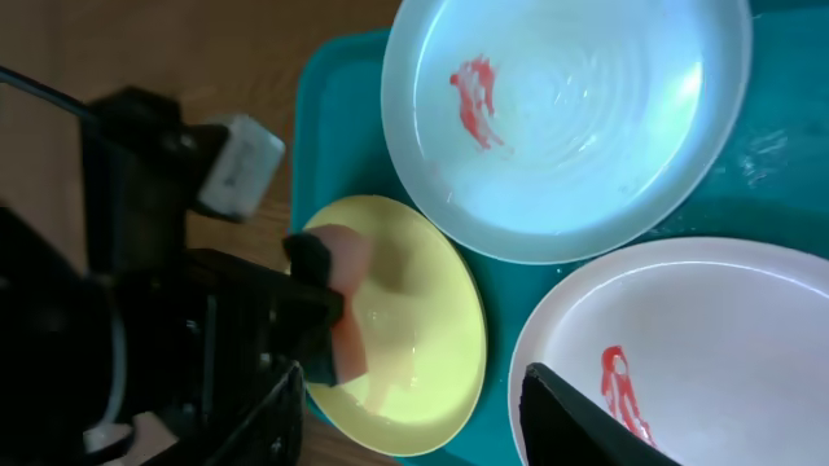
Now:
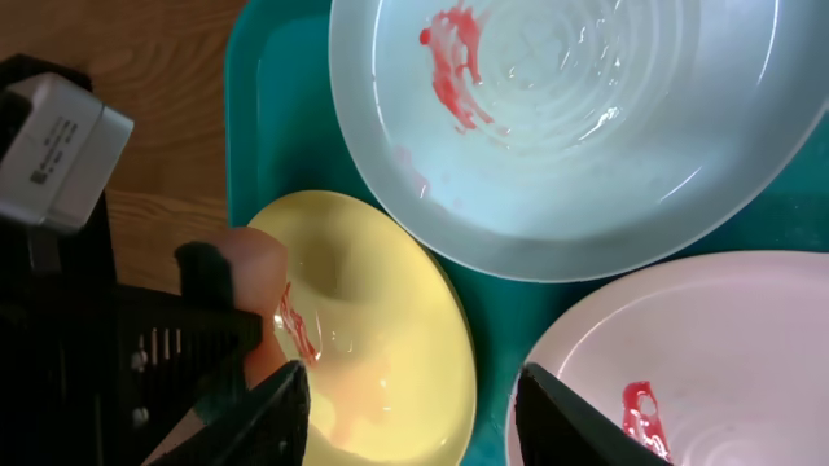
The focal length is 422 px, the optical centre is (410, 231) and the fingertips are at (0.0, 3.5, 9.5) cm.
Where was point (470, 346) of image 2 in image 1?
[484, 327]
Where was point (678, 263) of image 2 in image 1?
[636, 248]
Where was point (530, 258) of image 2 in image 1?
[531, 247]
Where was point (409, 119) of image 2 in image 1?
[441, 142]
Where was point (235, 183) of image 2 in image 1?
[298, 191]
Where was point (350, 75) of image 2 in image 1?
[396, 106]
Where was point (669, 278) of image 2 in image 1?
[633, 261]
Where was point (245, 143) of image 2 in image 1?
[308, 158]
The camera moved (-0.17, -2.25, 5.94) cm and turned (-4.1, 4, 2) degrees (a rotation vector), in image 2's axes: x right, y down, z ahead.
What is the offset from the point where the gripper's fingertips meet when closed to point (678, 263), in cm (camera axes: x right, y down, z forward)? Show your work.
Same point in image 1: (636, 248)
Lens distortion: small
With the camera's turn undone = (636, 248) rotated by (4.1, -4, -2) degrees = (599, 211)
Disparity in x = 599 - 678 = -79 px
Pixels from centre = 599 - 410 = 189 px
Depth = (focal length * move right - pixels from centre * move ahead) / disparity = (422 * (-0.17) - 189 * 5.94) / (-79) = (-71.74 - 1122.66) / (-79) = -1194.4 / (-79) = 15.1 cm
Right of the camera = (x - centre x) * depth / focal length = (678 - 410) * 15.1 / 422 = 9.6 cm
Down from the camera = (y - centre y) * depth / focal length = (263 - 231) * 15.1 / 422 = 1.1 cm
From the fingertips = (right, down, depth) - fingertips = (9.6, 1.1, 15.1) - (0.0, 3.5, 9.5) = (9.6, -2.4, 5.6) cm
Between the fingers? no
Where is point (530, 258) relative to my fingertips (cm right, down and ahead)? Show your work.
Same point in image 1: (531, 247)
Lens distortion: small
With the camera's turn undone = (531, 247) rotated by (4.1, -4, -2) degrees = (500, 213)
Disparity in y = 213 - 258 = -45 px
Pixels from centre = 213 - 231 = -18 px
Depth = (focal length * move down - pixels from centre * move ahead) / disparity = (422 * (-2.25) - (-18) * 5.94) / (-45) = (-949.5 - (-106.92)) / (-45) = -842.58 / (-45) = 18.7 cm
Right of the camera = (x - centre x) * depth / focal length = (530 - 410) * 18.7 / 422 = 5.3 cm
Down from the camera = (y - centre y) * depth / focal length = (258 - 231) * 18.7 / 422 = 1.2 cm
From the fingertips = (right, down, depth) - fingertips = (5.3, 1.2, 18.7) - (0.0, 3.5, 9.5) = (5.3, -2.3, 9.2) cm
Between the fingers? no
